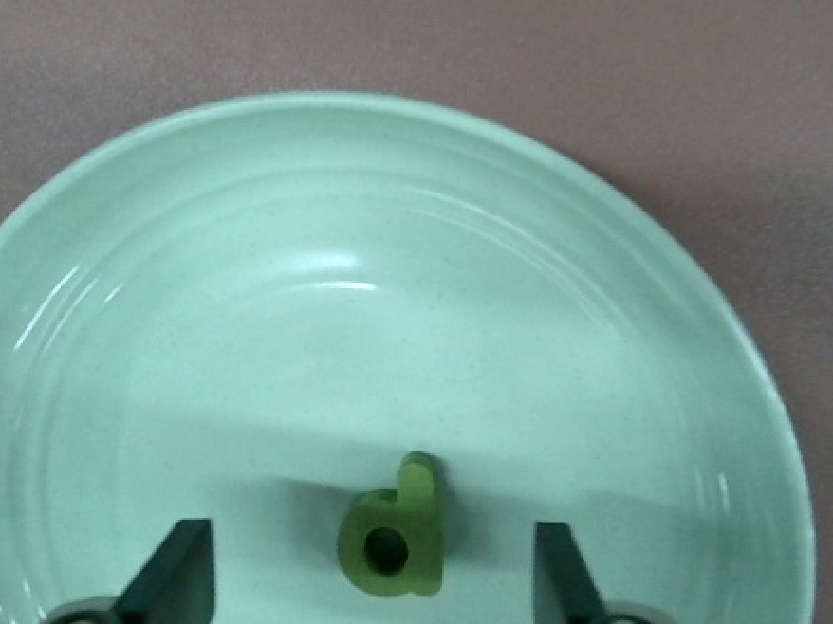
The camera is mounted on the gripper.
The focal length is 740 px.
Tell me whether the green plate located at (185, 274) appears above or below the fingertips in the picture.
Above.
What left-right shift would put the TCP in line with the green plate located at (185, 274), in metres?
Left 0.044 metres.
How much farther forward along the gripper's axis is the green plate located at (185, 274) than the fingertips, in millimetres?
Approx. 13 millimetres.
